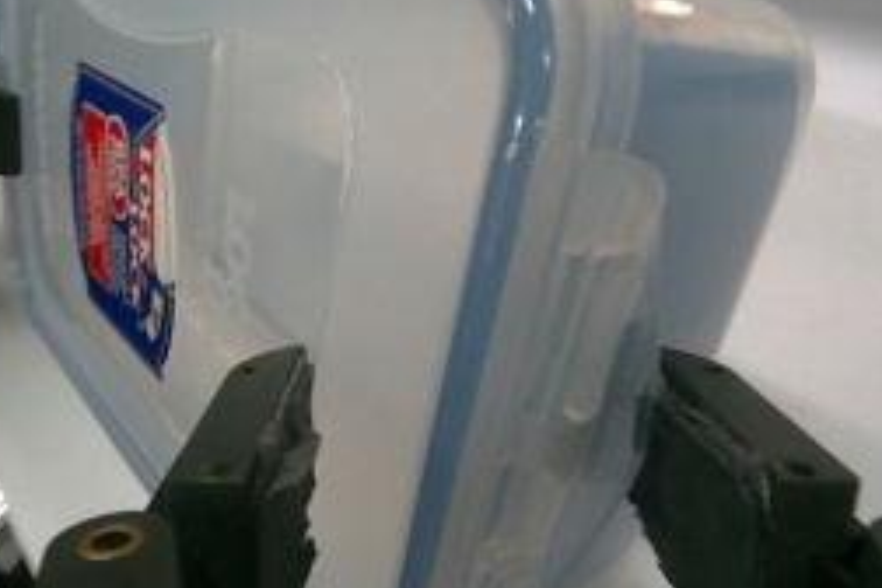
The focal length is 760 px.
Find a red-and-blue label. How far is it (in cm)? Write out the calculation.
Location: (138, 208)
Endpoints: (119, 84), (126, 336)
Span in pixels = √((126 - 119)² + (336 - 84)²) = 252 px
True span ≈ 6.1 cm
Distance = focal length · true span / span in pixels = 760 · 6.1 / 252 = 18.4 cm
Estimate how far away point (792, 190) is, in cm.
18.6
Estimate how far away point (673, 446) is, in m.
0.09
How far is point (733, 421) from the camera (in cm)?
8.2
